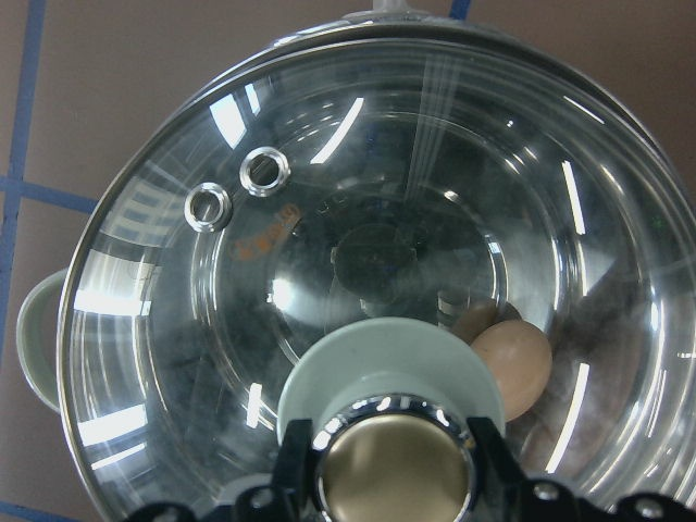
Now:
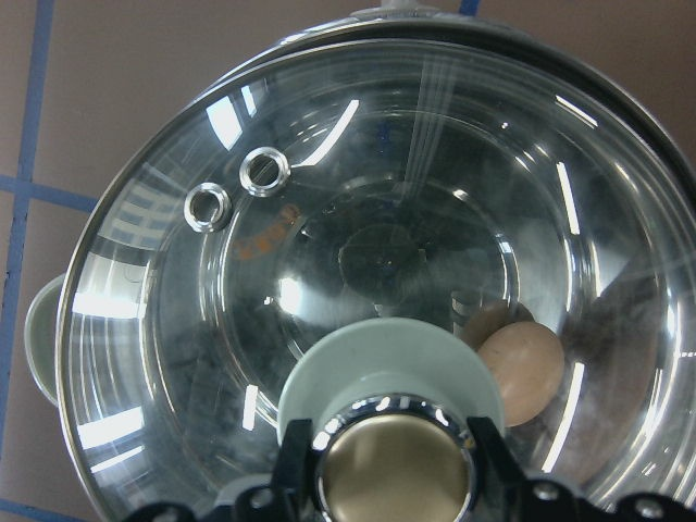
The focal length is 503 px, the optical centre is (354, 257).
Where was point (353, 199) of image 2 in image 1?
[347, 199]
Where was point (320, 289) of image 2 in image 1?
[311, 289]
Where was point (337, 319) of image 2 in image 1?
[330, 318]
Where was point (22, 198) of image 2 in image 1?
[13, 197]
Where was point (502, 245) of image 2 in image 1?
[492, 245]
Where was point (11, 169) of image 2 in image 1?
[2, 167]
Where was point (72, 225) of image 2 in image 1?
[63, 224]
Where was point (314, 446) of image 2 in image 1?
moved
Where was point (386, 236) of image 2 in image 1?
[377, 236]
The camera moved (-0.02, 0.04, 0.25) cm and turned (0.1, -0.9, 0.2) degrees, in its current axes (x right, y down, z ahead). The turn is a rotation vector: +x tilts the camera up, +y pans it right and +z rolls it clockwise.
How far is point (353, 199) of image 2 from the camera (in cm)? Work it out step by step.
In image 1: (347, 199)
Lens distortion: small
Corrected for the turn = (347, 199) rotated by (-0.1, 0.9, -0.2) degrees = (355, 200)
Shift in x = 355 - 353 = 2 px, too small to triangulate
Depth by eye ≈ 27.0 cm
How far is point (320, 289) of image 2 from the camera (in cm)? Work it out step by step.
In image 1: (311, 289)
Lens distortion: small
Corrected for the turn = (311, 289) rotated by (-0.1, 0.9, -0.2) degrees = (319, 290)
Shift in x = 319 - 320 = -1 px, too small to triangulate
Depth by eye ≈ 28.8 cm
